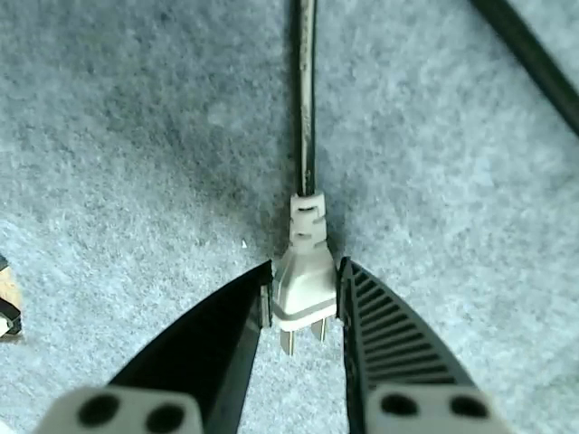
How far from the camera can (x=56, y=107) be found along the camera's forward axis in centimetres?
13.5

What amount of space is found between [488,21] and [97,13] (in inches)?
3.89

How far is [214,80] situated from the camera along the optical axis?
0.362 ft

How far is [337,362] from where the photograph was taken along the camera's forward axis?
150 millimetres

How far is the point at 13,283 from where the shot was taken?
20.7 centimetres

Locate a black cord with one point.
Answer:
[306, 90]

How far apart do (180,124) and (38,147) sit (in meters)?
0.064

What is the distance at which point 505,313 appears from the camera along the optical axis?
11.7cm

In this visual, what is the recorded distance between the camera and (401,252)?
0.387 feet

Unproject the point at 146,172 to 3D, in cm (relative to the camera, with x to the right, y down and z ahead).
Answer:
(-4.8, -1.5, 13.6)

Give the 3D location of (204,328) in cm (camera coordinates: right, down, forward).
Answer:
(-2.0, 2.6, 9.8)

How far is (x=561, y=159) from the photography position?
0.091 metres

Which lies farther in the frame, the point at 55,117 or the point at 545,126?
the point at 55,117

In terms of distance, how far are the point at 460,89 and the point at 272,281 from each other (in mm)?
73

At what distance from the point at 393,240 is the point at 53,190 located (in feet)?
0.416

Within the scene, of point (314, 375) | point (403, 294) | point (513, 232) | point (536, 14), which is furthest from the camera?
point (314, 375)

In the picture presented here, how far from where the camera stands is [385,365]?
0.277ft

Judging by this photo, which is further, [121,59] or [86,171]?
[86,171]
